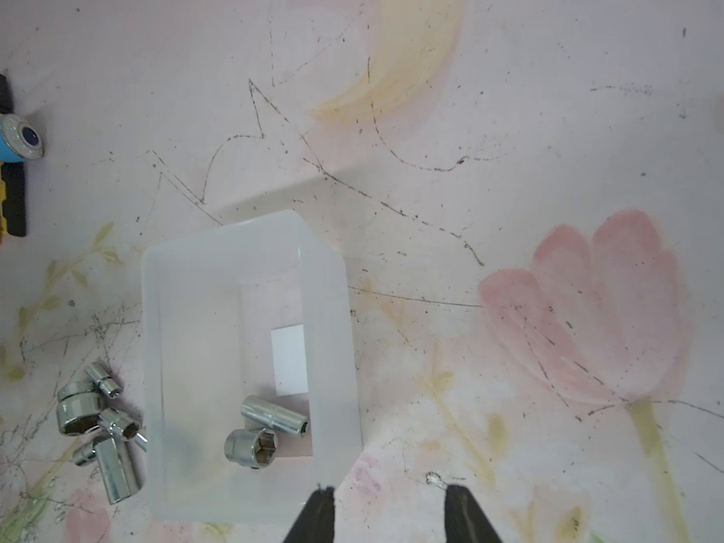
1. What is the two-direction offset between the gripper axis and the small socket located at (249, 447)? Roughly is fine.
Go 9 cm left and 9 cm down.
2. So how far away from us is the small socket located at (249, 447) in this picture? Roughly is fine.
It's 23 cm away.
